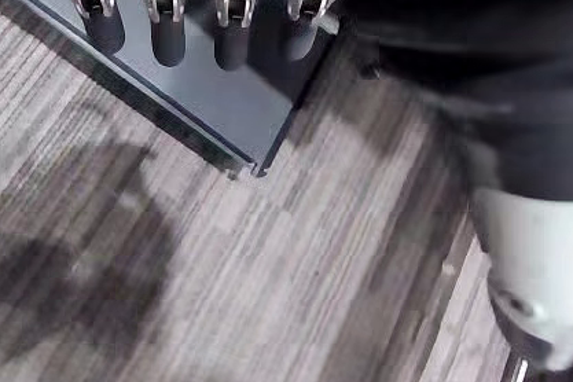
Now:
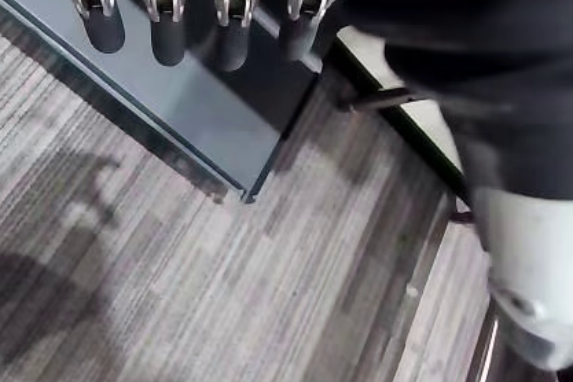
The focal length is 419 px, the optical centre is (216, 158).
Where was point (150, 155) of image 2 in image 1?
[159, 132]
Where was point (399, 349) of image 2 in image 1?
[433, 330]
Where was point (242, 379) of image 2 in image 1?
[262, 359]
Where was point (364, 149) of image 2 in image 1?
[394, 118]
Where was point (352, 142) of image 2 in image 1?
[380, 111]
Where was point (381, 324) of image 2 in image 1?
[413, 304]
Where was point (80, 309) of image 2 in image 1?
[92, 288]
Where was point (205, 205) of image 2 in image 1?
[219, 181]
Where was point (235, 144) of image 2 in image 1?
[242, 116]
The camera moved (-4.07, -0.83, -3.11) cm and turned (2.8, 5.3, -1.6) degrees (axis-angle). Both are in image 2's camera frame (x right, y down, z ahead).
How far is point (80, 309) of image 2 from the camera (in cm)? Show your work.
Match in image 1: (92, 288)
Lens distortion: small
With the camera's turn undone = (92, 288) rotated by (-2.8, -5.3, 1.6) degrees = (42, 311)
Parallax in x = 42 - 80 = -38 px
Pixels from centre = 42 - 216 = -174 px
Depth = (focal length * move right - pixels from centre * move ahead) / parallax = (419 * (-4.07) - (-174) * (-3.11)) / (-38) = (-1705.33 - 541.14) / (-38) = -2246.47 / (-38) = 59.1 cm
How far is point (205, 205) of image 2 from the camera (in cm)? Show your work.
Match in image 1: (219, 181)
Lens distortion: small
With the camera's turn undone = (219, 181) rotated by (-2.8, -5.3, 1.6) degrees = (179, 201)
Parallax in x = 179 - 205 = -26 px
Pixels from centre = 179 - 216 = -37 px
Depth = (focal length * move right - pixels from centre * move ahead) / parallax = (419 * (-4.07) - (-37) * (-3.11)) / (-26) = (-1705.33 - 115.07) / (-26) = -1820.4 / (-26) = 70.0 cm
